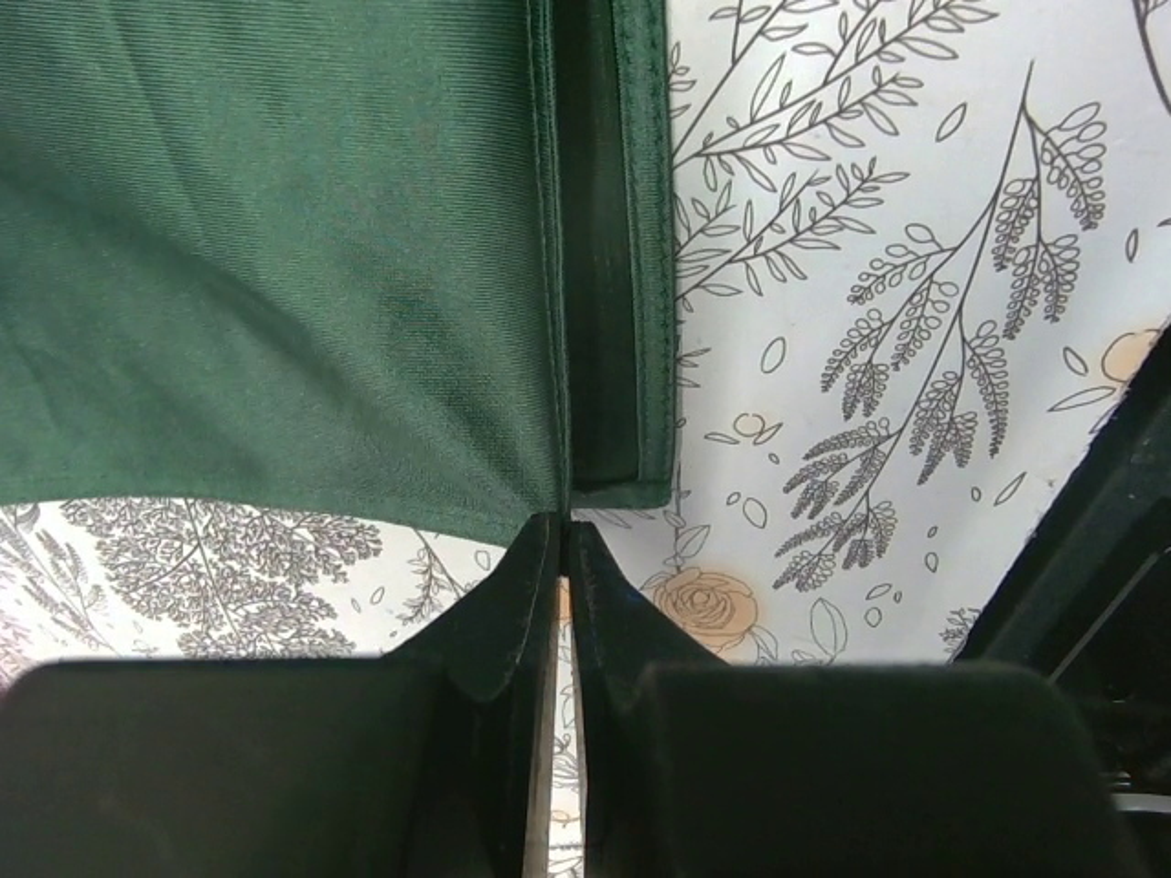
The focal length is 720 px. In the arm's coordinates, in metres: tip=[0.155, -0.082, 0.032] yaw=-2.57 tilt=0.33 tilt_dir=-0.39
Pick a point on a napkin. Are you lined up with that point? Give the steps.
Napkin: pixel (275, 238)
Spot straight below the gripper: (575, 496)
Gap right in the picture: about -0.061 m
Gap up in the picture: about 0.053 m
Picture right, in the arm's axes = (cos(yaw), sin(yaw)) = (cos(-2.57), sin(-2.57)) = (-0.841, -0.541)
Picture up, in the arm's axes = (-sin(yaw), cos(yaw)) = (0.541, -0.841)
Move = gap right * picture right + gap up * picture up = -0.061 * (-0.841, -0.541) + 0.053 * (0.541, -0.841) = (0.080, -0.012) m
Target = tip + move = (0.155, -0.082) + (0.080, -0.012) = (0.235, -0.094) m
Length of the move = sqrt(0.080^2 + (-0.012)^2) = 0.081 m
Lined up (within 0.02 m)? 0.081 >= 0.02, so no
